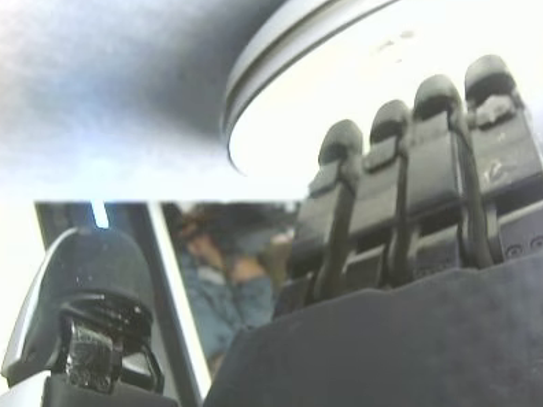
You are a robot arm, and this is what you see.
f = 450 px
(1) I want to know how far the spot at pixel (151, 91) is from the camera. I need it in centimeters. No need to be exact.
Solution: around 22 cm
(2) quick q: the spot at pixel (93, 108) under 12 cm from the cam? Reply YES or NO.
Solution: NO
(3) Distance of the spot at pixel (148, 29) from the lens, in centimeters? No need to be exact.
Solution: around 18 cm
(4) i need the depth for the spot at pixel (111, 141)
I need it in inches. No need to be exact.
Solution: around 10 in
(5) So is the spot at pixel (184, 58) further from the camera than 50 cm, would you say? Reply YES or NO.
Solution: NO
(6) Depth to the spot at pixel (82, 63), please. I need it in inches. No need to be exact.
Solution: around 7 in
